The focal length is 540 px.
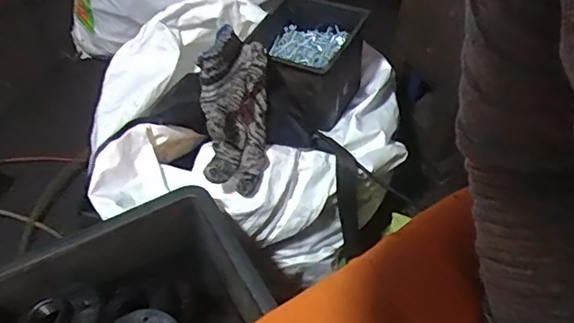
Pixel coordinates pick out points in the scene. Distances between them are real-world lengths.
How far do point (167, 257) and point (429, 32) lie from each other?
49.8 centimetres

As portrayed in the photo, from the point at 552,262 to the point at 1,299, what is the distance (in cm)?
50.8

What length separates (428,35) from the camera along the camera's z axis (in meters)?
0.809

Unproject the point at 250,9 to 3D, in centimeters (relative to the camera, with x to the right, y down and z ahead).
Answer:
(-5.2, -21.5, 76.6)

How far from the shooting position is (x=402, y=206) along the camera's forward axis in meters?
0.886

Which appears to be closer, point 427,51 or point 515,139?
point 515,139

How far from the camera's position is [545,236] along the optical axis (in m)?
0.332

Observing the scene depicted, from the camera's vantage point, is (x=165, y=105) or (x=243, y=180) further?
(x=165, y=105)

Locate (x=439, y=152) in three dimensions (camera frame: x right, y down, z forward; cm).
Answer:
(25.6, -1.6, 91.1)

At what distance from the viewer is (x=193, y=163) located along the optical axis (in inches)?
27.04

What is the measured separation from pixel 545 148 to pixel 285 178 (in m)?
0.375

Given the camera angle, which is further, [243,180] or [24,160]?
[24,160]

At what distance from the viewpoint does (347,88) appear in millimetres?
749

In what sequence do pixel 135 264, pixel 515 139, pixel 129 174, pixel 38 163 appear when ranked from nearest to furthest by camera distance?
pixel 515 139, pixel 135 264, pixel 129 174, pixel 38 163

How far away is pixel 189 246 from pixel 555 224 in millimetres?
405

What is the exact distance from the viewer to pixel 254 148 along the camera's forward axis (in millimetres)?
642

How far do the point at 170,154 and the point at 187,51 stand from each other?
15.5 cm

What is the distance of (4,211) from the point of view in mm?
867

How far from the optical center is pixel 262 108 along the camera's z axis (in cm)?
64.6

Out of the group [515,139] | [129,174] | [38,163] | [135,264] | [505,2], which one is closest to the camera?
[505,2]

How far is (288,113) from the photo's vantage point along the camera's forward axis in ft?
2.206

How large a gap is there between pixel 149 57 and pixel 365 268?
0.481m

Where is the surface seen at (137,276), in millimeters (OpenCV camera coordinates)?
(-167, 129, 607)
